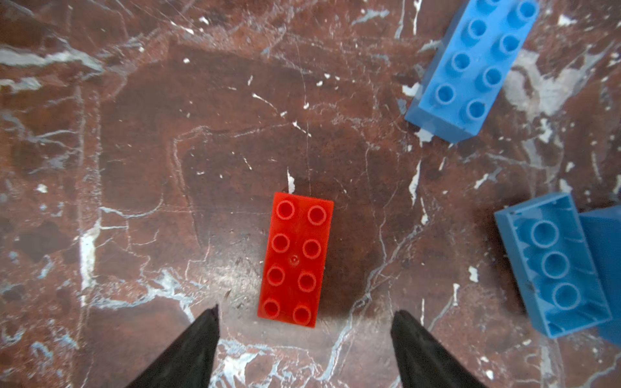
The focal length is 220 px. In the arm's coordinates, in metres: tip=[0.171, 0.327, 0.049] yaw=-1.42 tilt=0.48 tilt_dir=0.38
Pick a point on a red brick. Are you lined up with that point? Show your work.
Red brick: pixel (295, 259)
Where the gripper would land: (304, 299)
Gap right in the image ≈ -0.004 m
Gap up in the image ≈ 0.020 m
Image right, in the arm's axes = (cos(yaw), sin(yaw)) = (cos(-1.42), sin(-1.42)) = (0.150, -0.989)
Image up, in the arm's axes = (-sin(yaw), cos(yaw)) = (0.989, 0.150)
Move = gap right × image right + gap up × image up = -0.004 × (0.150, -0.989) + 0.020 × (0.989, 0.150) = (0.019, 0.007) m
Target = tip + move = (0.171, 0.327) + (0.019, 0.007) = (0.190, 0.334) m
Length of the move = √(0.019² + 0.007²) = 0.02025 m
Lined up (within 0.02 m)? 0.02025 ≥ 0.02, so no
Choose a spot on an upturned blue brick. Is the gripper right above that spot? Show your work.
Upturned blue brick: pixel (551, 265)
Where the gripper would land: (304, 299)
Gap right in the image ≈ 0.130 m
Gap up in the image ≈ 0.016 m
Image right, in the arm's axes = (cos(yaw), sin(yaw)) = (cos(-1.42), sin(-1.42)) = (0.150, -0.989)
Image up, in the arm's axes = (-sin(yaw), cos(yaw)) = (0.989, 0.150)
Move = gap right × image right + gap up × image up = 0.130 × (0.150, -0.989) + 0.016 × (0.989, 0.150) = (0.035, -0.126) m
Target = tip + move = (0.171, 0.327) + (0.035, -0.126) = (0.206, 0.201) m
Length of the move = √(0.035² + (-0.126)²) = 0.131 m
Lined up (within 0.02 m)? 0.131 ≥ 0.02, so no
